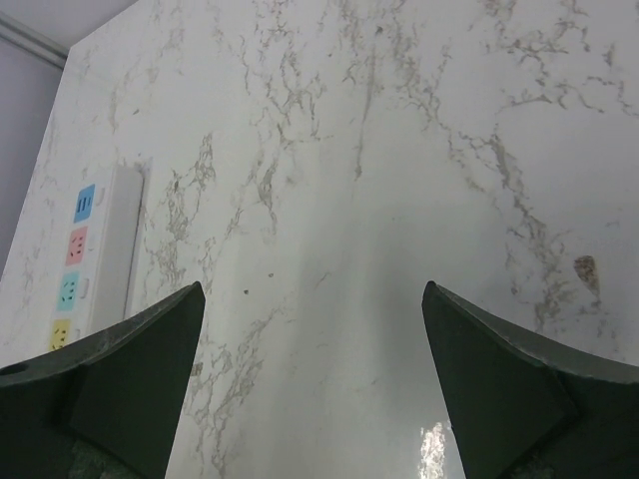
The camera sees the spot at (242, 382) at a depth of 238 millimetres.
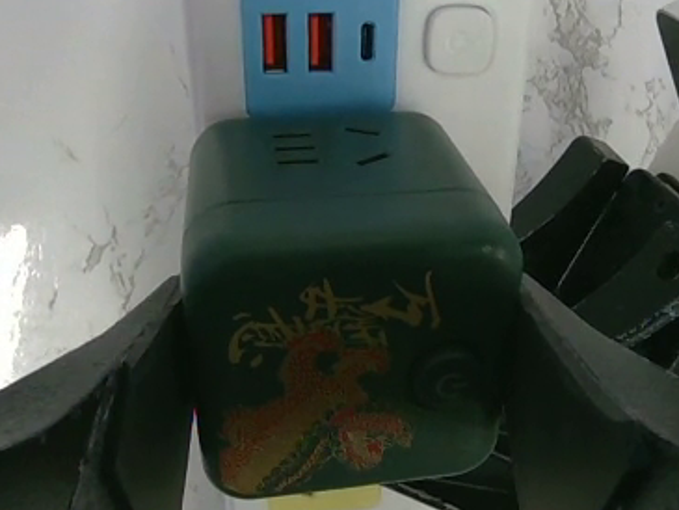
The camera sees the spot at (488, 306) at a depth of 121 millimetres.
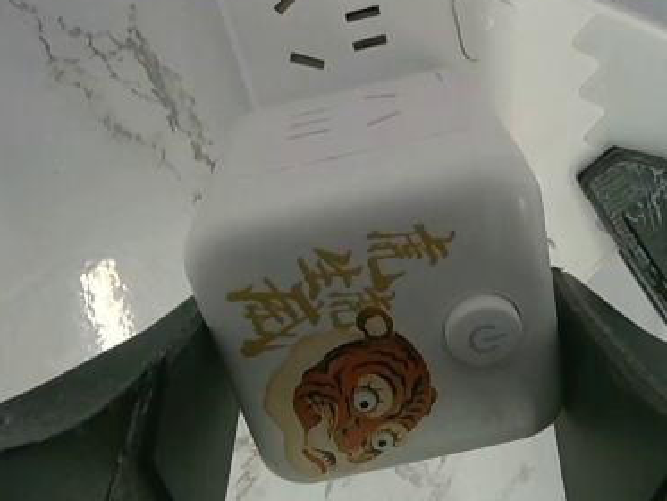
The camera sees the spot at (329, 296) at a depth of 108 millimetres.
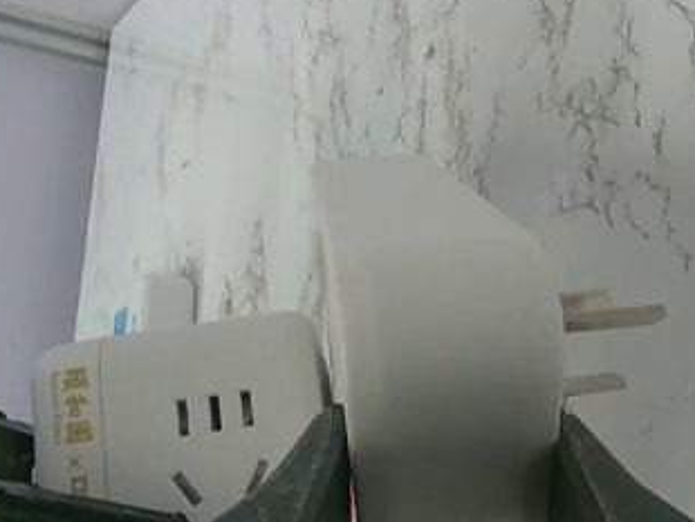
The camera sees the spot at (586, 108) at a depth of 238 millimetres.
